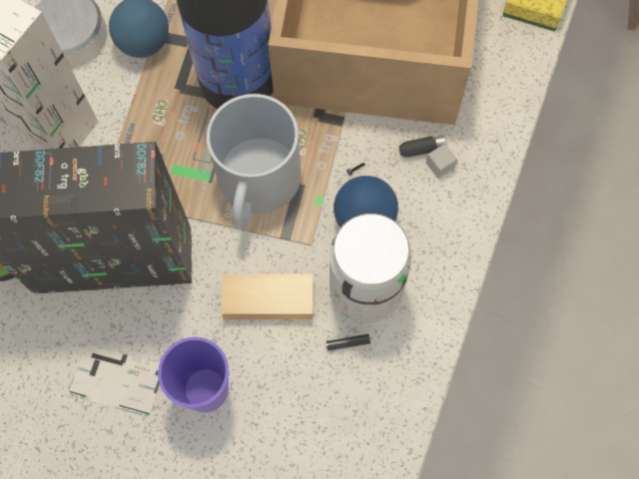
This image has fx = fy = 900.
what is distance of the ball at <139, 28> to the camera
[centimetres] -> about 96.8 centimeters
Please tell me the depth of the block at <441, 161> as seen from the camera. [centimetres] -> about 95.4 centimeters
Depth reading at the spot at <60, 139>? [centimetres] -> about 94.5 centimeters
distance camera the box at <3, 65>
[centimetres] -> about 79.5 centimeters
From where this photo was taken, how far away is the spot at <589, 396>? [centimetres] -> about 157.3 centimeters
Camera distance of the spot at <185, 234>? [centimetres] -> about 90.4 centimeters
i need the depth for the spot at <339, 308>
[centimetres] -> about 90.7 centimeters
